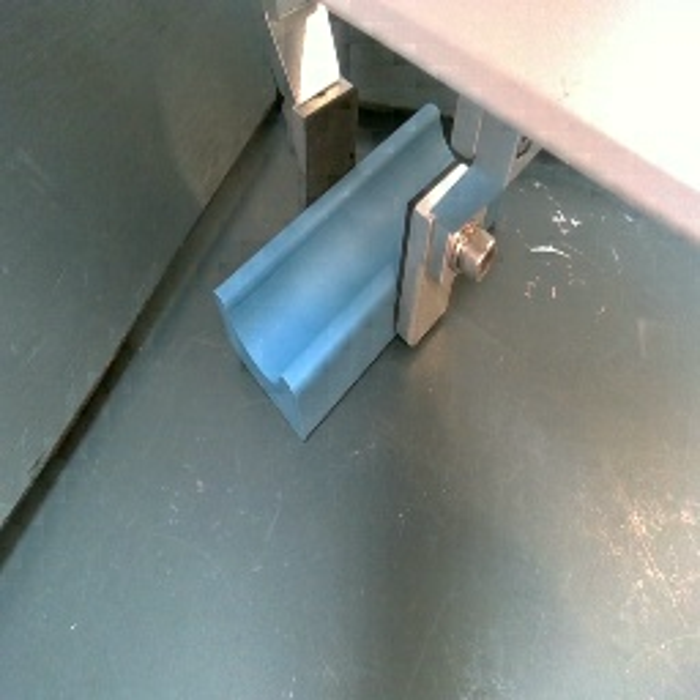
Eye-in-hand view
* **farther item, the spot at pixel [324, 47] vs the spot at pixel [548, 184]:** The spot at pixel [548, 184].
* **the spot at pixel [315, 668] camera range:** 101 millimeters.
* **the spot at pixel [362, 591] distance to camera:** 108 millimeters.
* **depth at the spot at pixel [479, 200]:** 118 millimeters.
